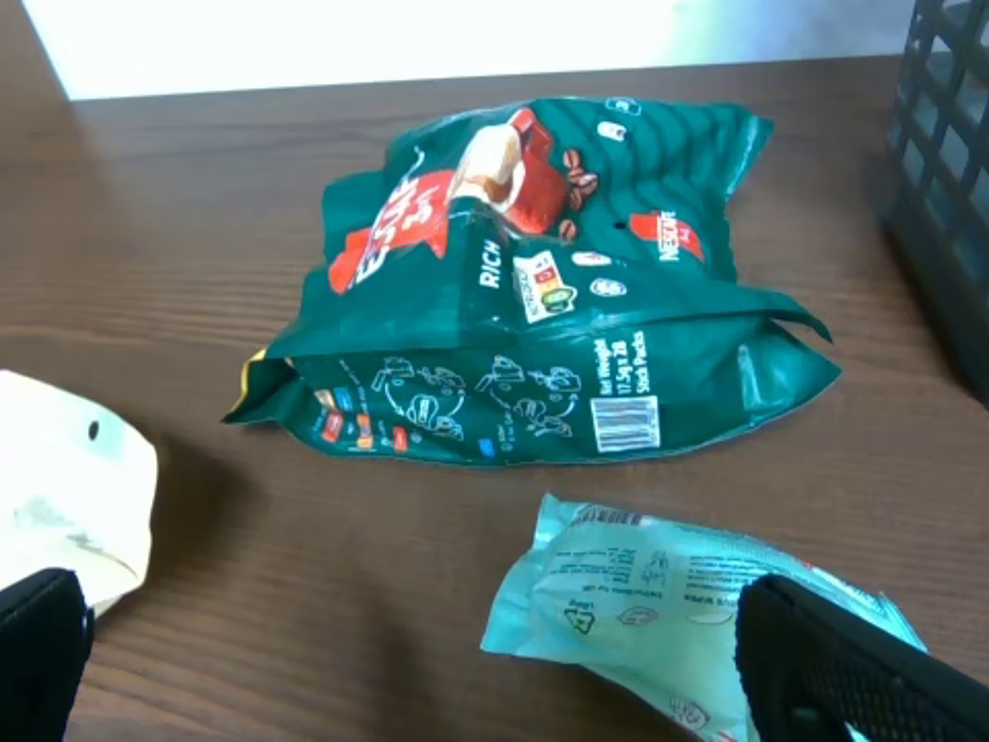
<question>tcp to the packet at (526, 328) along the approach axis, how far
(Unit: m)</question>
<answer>0.144</answer>
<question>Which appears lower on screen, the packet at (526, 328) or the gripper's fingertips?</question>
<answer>The gripper's fingertips.</answer>
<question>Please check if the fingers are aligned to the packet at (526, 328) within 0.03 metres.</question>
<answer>No.</answer>
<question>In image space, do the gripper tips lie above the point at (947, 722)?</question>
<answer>Yes.</answer>
